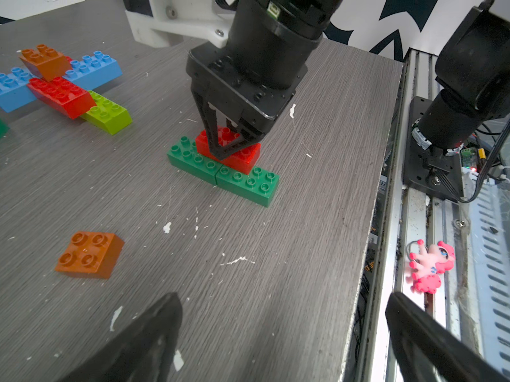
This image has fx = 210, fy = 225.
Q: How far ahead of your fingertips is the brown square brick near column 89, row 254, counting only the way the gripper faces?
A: 6.8 centimeters.
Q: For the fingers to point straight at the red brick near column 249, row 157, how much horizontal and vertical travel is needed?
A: Left: 3.2 centimeters, then up: 0.8 centimeters.
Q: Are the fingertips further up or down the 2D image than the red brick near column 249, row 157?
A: Down.
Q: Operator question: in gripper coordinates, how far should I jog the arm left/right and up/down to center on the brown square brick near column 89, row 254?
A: Left: 15.4 centimeters, then down: 3.8 centimeters.
